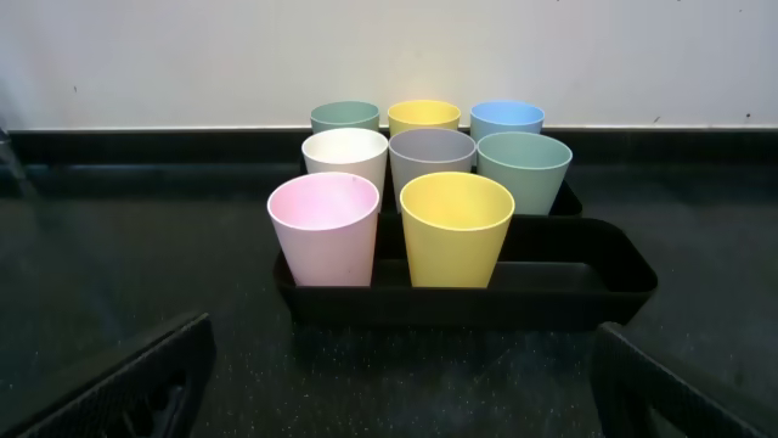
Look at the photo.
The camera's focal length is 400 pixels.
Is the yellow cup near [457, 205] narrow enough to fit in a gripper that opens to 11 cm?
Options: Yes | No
Yes

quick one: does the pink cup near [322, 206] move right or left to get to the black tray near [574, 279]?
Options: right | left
right

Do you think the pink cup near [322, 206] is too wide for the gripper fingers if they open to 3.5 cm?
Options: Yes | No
Yes

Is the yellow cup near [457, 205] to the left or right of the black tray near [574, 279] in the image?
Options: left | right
left

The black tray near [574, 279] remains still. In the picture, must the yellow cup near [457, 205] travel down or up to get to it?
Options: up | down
down

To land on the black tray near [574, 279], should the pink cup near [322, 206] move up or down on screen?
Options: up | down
down

